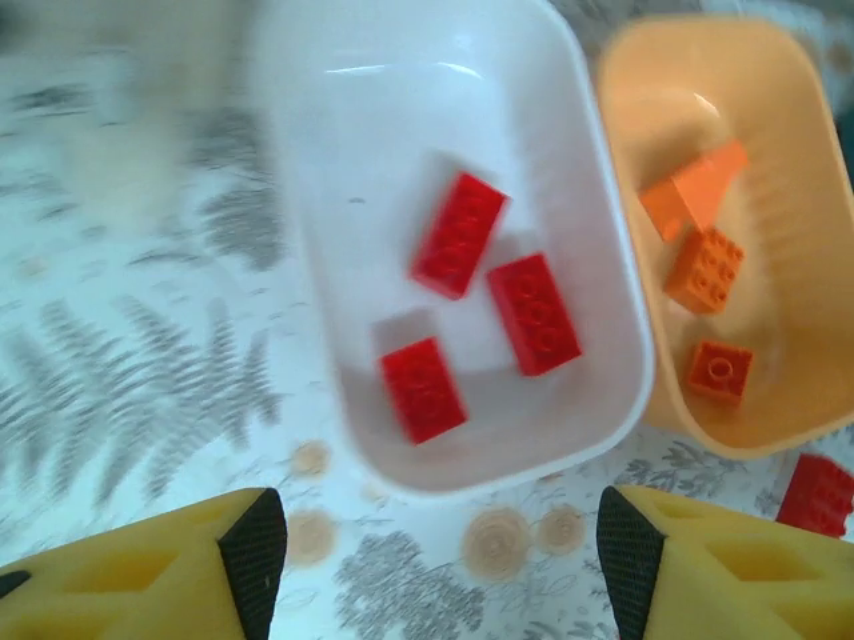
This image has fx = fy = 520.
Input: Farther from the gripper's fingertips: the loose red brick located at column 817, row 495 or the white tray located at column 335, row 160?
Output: loose red brick
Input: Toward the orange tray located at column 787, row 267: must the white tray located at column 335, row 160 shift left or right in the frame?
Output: right
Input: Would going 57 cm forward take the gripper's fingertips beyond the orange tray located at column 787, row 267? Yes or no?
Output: Yes.
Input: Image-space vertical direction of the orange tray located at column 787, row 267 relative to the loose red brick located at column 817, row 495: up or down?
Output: up
